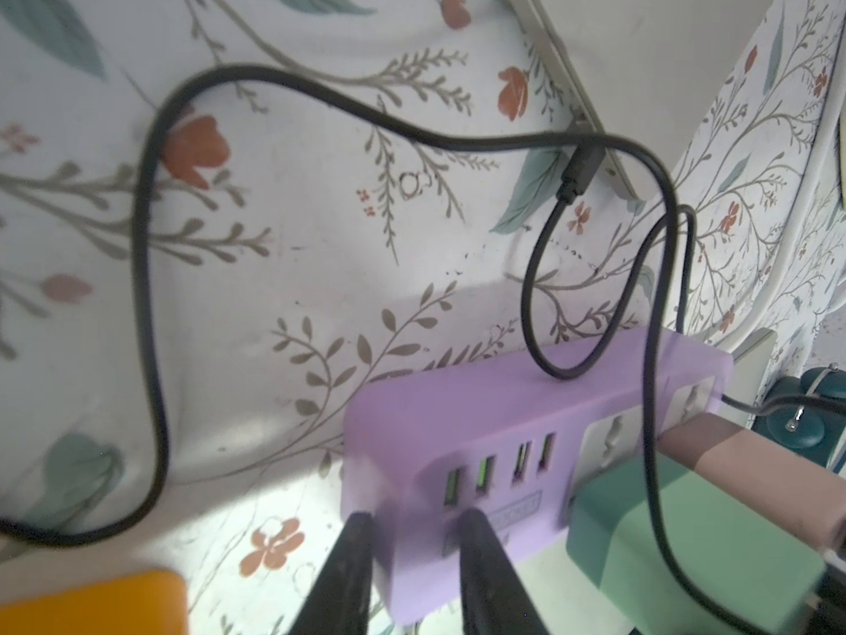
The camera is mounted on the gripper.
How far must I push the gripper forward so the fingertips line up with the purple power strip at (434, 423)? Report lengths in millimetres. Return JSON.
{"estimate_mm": 11}
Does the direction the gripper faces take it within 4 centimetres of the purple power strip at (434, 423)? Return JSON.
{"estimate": true}
